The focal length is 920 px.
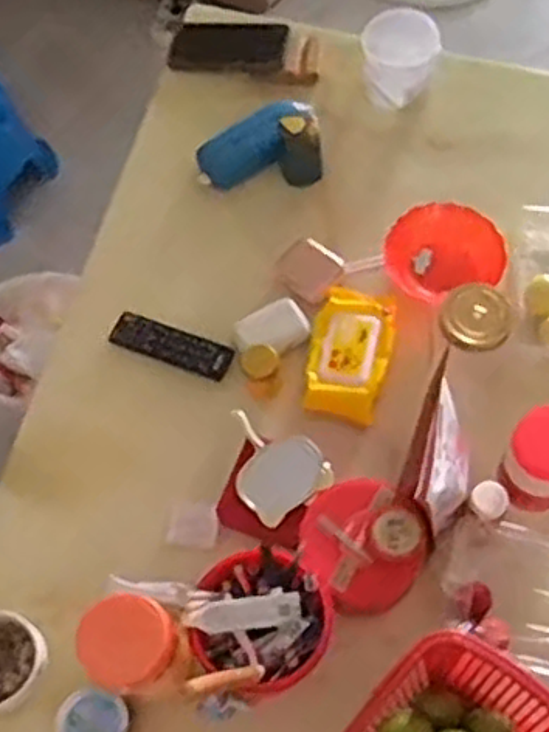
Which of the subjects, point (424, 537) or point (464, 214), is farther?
point (464, 214)

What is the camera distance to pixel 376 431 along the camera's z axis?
1.080 m

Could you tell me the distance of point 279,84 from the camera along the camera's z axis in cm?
129.3

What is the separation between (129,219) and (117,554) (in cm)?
43.0

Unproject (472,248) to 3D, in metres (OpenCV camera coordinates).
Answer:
(0.246, -0.145, 1.136)

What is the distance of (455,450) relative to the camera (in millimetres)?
891

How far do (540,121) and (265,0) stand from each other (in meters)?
0.840

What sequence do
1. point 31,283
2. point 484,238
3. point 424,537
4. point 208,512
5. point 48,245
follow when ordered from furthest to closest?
1. point 48,245
2. point 31,283
3. point 484,238
4. point 208,512
5. point 424,537

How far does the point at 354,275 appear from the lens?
1142 millimetres

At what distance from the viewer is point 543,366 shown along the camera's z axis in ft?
3.446

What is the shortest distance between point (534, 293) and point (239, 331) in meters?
0.355

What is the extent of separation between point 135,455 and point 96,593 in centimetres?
15.9

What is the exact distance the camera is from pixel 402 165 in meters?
1.193

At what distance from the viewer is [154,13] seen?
6.351 feet

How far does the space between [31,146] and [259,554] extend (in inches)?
41.77

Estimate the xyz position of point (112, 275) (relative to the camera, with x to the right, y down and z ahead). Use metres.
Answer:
(-0.194, -0.108, 1.165)

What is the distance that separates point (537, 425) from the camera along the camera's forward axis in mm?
920

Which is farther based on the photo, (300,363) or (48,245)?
(48,245)

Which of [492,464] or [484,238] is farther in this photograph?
[484,238]

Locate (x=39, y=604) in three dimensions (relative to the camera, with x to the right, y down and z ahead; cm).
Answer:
(-24.6, 25.3, 99.3)

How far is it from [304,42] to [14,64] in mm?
877

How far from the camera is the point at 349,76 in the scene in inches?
51.08

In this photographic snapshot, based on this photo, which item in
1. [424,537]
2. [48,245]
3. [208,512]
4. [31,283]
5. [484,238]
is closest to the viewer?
[424,537]
